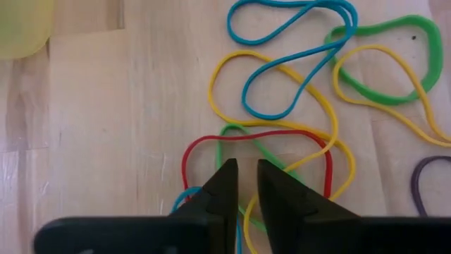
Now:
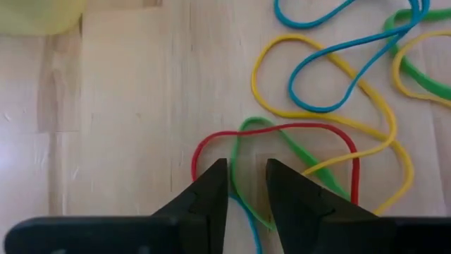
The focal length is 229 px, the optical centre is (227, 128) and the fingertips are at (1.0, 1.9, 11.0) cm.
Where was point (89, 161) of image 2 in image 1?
[58, 176]
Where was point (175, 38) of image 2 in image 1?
[137, 57]
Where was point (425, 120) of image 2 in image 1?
[364, 122]
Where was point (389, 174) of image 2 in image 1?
[337, 170]
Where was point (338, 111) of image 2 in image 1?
[287, 117]
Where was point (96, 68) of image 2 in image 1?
[64, 89]
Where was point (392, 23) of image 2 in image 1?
[330, 38]
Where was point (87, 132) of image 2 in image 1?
[55, 148]
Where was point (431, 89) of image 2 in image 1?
[367, 96]
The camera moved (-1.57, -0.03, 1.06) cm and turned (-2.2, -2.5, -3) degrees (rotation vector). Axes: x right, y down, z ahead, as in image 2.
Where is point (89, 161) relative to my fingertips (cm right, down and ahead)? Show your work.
Same point in image 1: (58, 176)
Lens distortion: small
Corrected for the turn = (58, 176) rotated by (2.2, 2.5, 3) degrees = (72, 157)
Parallax in x = 72 - 89 = -17 px
Pixels from centre = 72 - 227 = -155 px
Depth = (focal length · move right - pixels from centre · move ahead) / parallax = (229 · (-1.57) - (-155) · 1.06) / (-17) = (-359.53 - (-164.3)) / (-17) = -195.23 / (-17) = 11.5 cm
Right of the camera = (x - centre x) · depth / focal length = (89 - 227) · 11.5 / 229 = -6.9 cm
Down from the camera = (y - centre y) · depth / focal length = (161 - 128) · 11.5 / 229 = 1.7 cm
From the fingertips = (right, down, depth) - fingertips = (-6.9, 1.7, 11.5) - (1.0, 1.9, 11.0) = (-7.9, -0.2, 0.5) cm
Between the fingers? no
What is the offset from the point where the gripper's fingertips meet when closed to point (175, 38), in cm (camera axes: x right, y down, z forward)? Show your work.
Same point in image 1: (137, 57)
Lens distortion: small
Corrected for the turn = (137, 57) rotated by (2.2, 2.5, 3) degrees = (151, 44)
Parallax in x = 151 - 175 = -24 px
Pixels from centre = 151 - 227 = -76 px
Depth = (focal length · move right - pixels from centre · move ahead) / parallax = (229 · (-1.57) - (-76) · 1.06) / (-24) = (-359.53 - (-80.56)) / (-24) = -278.97 / (-24) = 11.6 cm
Right of the camera = (x - centre x) · depth / focal length = (175 - 227) · 11.6 / 229 = -2.6 cm
Down from the camera = (y - centre y) · depth / focal length = (38 - 128) · 11.6 / 229 = -4.6 cm
From the fingertips = (right, down, depth) - fingertips = (-2.6, -4.6, 11.6) - (1.0, 1.9, 11.0) = (-3.6, -6.5, 0.6) cm
Between the fingers? no
